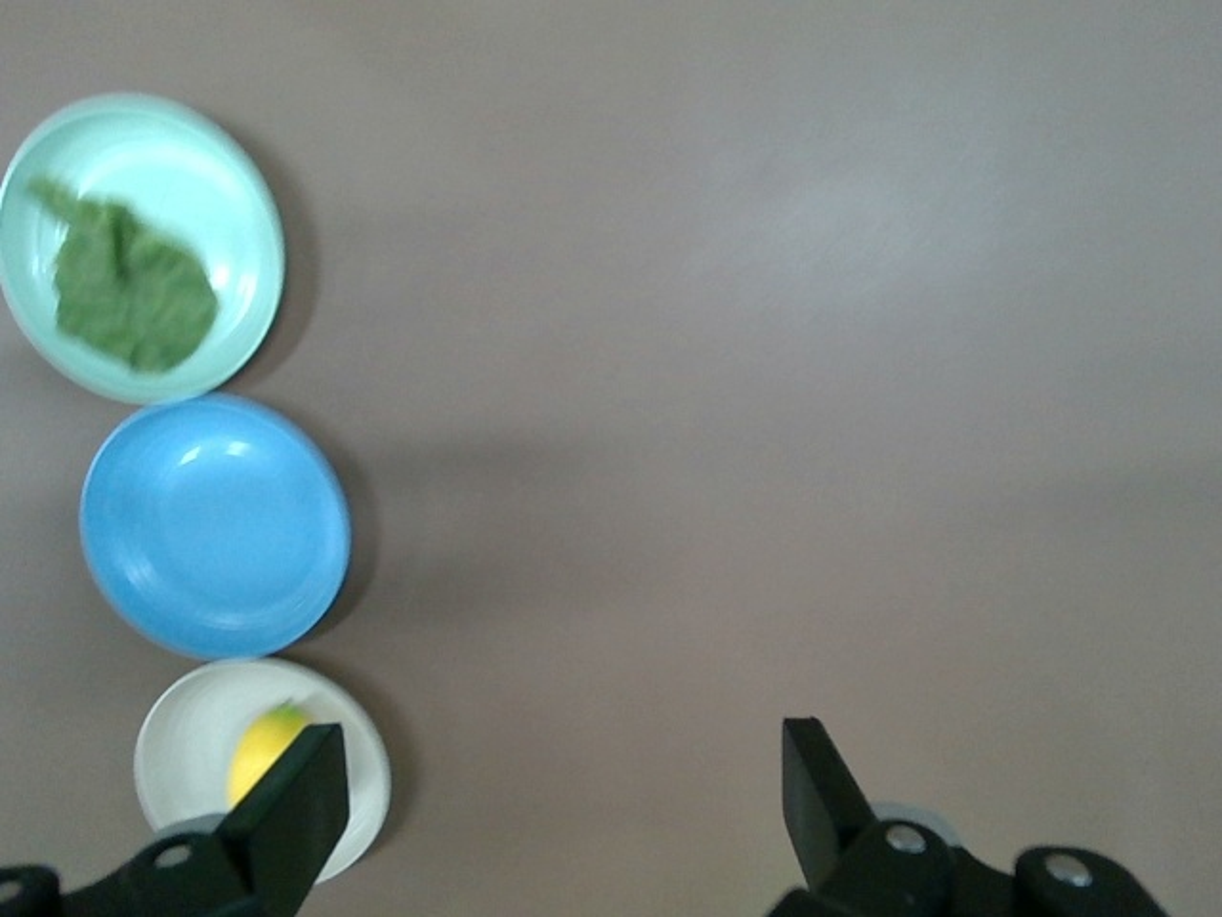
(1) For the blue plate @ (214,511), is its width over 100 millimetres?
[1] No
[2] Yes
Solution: 2
